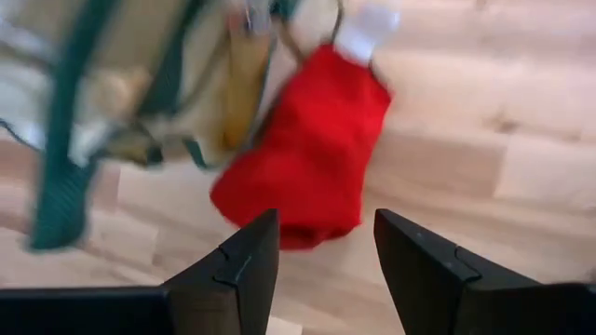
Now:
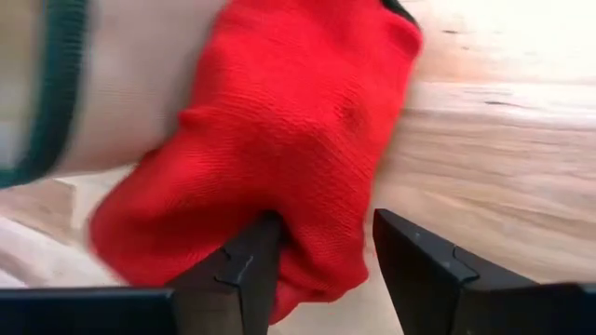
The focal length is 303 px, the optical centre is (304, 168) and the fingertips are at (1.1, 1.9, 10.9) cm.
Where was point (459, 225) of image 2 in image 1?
[398, 190]
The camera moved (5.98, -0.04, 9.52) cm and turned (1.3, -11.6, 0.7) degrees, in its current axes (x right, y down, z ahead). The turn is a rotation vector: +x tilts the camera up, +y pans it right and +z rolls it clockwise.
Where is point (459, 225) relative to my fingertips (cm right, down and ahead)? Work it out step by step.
Same point in image 1: (398, 190)
Lens distortion: small
Without the rotation = (398, 190) rotated by (-1.3, 11.6, -0.7) degrees = (471, 198)
Disparity in y = 198 − 225 = -27 px
Pixels from centre = 198 − 168 = 30 px
Depth = (focal length × move down − pixels from centre × move ahead) ÷ disparity = (303 × (-0.04) − 30 × 9.52) ÷ (-27) = (-12.12 − 285.6) ÷ (-27) = -297.72 ÷ (-27) = 11.0 cm
Right of the camera = (x − centre x) × depth ÷ focal length = (459 − 304) × 11.0 ÷ 303 = 5.6 cm
Down from the camera = (y − centre y) × depth ÷ focal length = (225 − 168) × 11.0 ÷ 303 = 2.1 cm
From the fingertips = (right, down, depth) − fingertips = (5.6, 2.1, 11.0) − (1.1, 1.9, 10.9) = (4.5, 0.2, 0.1) cm
Between the fingers? maybe
